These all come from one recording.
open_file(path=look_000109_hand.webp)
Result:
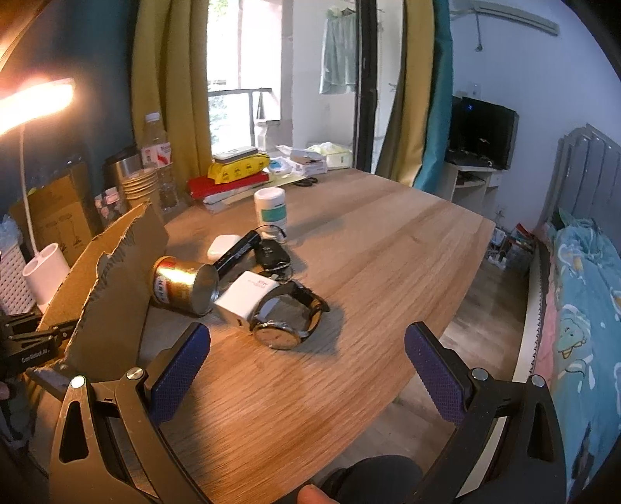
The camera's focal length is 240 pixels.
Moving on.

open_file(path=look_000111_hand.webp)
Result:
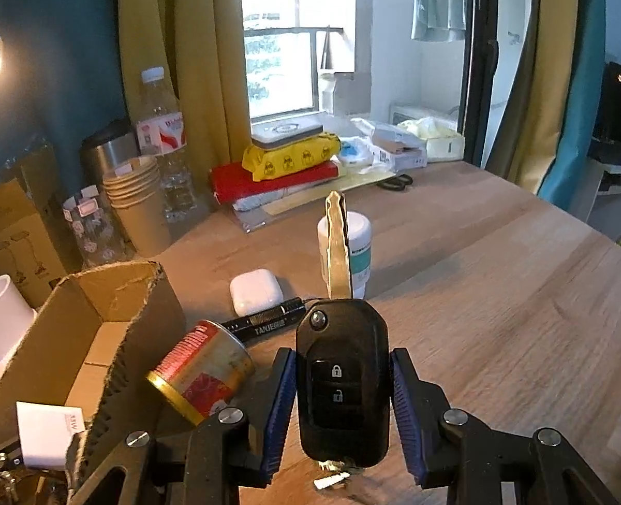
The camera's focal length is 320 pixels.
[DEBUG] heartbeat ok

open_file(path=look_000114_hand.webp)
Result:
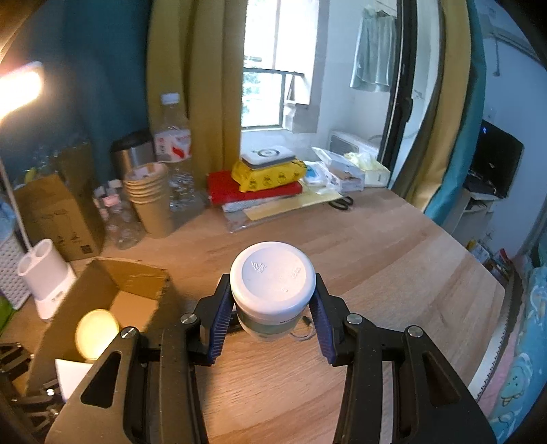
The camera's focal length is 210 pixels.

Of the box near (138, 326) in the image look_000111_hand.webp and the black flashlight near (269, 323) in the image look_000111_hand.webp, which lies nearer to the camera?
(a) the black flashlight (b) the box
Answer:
(b) the box
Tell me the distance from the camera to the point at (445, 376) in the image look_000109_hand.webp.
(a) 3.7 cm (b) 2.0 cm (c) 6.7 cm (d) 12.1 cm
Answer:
(c) 6.7 cm
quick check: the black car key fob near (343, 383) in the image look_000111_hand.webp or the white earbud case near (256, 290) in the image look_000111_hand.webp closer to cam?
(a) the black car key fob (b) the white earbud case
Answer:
(a) the black car key fob
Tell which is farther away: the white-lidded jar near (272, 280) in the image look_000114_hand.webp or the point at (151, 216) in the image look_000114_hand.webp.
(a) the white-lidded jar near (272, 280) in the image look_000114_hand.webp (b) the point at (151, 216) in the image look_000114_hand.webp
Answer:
(b) the point at (151, 216) in the image look_000114_hand.webp
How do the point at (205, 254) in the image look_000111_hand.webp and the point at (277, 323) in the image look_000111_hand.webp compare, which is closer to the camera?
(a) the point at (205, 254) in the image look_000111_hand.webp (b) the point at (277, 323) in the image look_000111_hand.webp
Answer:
(b) the point at (277, 323) in the image look_000111_hand.webp
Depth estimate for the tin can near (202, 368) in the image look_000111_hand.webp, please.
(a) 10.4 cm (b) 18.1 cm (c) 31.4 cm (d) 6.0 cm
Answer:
(b) 18.1 cm
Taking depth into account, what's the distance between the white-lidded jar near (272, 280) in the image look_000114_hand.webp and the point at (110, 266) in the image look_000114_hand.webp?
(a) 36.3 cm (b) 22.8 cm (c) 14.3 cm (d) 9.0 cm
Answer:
(b) 22.8 cm
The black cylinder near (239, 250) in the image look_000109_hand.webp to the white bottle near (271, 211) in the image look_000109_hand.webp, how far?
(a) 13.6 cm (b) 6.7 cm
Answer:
(b) 6.7 cm
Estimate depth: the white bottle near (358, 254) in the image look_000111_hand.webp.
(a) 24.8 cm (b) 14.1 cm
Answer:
(a) 24.8 cm
